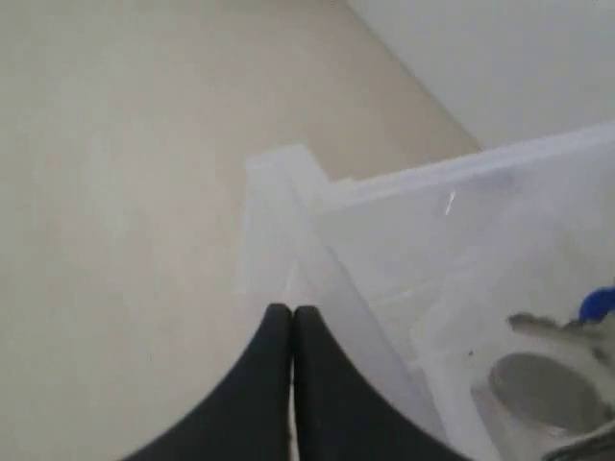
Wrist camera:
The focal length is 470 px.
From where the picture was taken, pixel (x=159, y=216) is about 394 mm away.
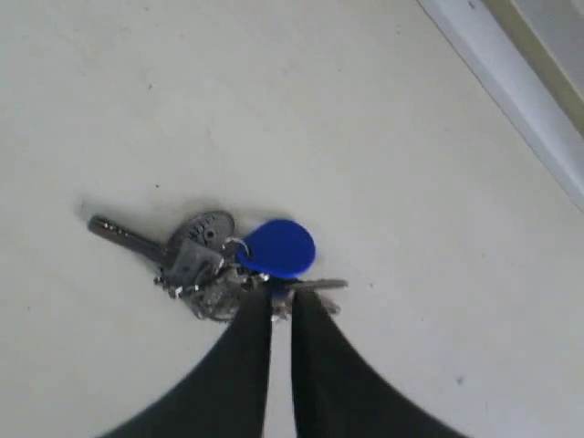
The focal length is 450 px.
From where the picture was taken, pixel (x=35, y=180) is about 197 mm away.
